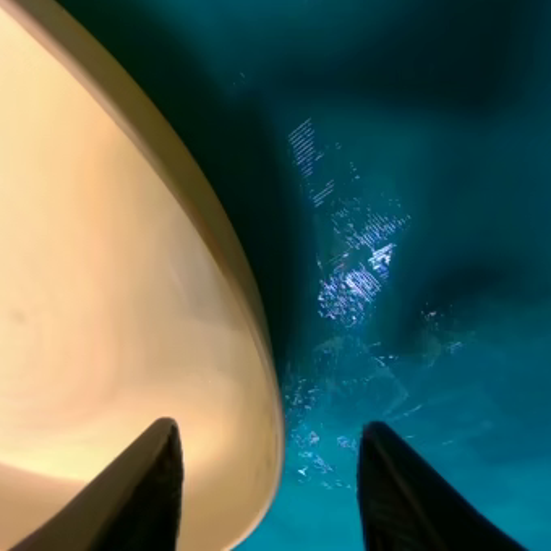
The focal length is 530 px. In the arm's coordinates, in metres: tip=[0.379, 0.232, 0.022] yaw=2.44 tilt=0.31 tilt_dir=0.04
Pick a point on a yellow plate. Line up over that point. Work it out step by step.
Yellow plate: pixel (7, 307)
Going straight down, the gripper lands at: (292, 357)
Offset right in the picture ≈ -0.069 m
Offset up in the picture ≈ 0.001 m
Picture right, in the arm's axes = (cos(yaw), sin(yaw)) = (cos(2.44), sin(2.44)) = (-0.764, 0.645)
Picture up, in the arm's axes = (-sin(yaw), cos(yaw)) = (-0.645, -0.764)
Move = offset right × picture right + offset up × picture up = -0.069 × (-0.764, 0.645) + 0.001 × (-0.645, -0.764) = (0.052, -0.045) m
Target = tip + move = (0.379, 0.232) + (0.052, -0.045) = (0.431, 0.187) m
Length of the move = √(0.052² + (-0.045)²) = 0.069 m
Lined up already (within 0.02 m)? 0.069 ≥ 0.02, so no
